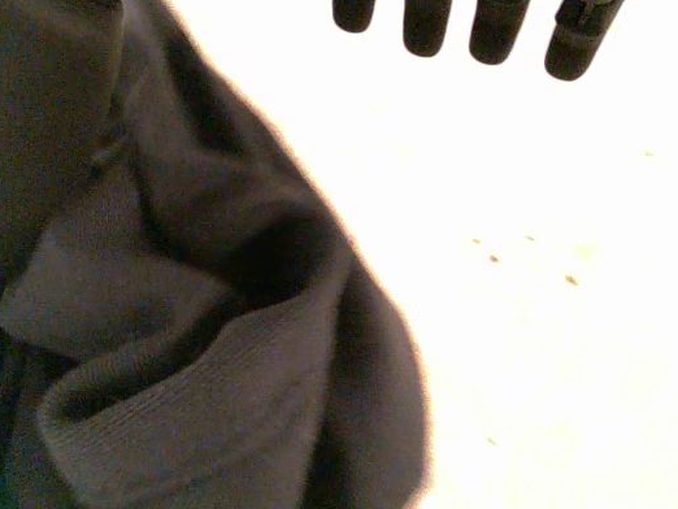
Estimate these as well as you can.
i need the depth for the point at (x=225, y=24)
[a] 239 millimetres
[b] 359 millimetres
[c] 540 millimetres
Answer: c
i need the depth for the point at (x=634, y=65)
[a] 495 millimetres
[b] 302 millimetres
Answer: a
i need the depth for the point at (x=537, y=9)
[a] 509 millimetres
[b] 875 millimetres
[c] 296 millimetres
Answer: a
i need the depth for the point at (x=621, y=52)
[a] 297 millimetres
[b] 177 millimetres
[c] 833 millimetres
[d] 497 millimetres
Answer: d
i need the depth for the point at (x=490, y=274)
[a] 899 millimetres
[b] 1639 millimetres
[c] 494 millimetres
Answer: c
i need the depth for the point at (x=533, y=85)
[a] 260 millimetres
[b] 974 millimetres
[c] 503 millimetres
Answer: c
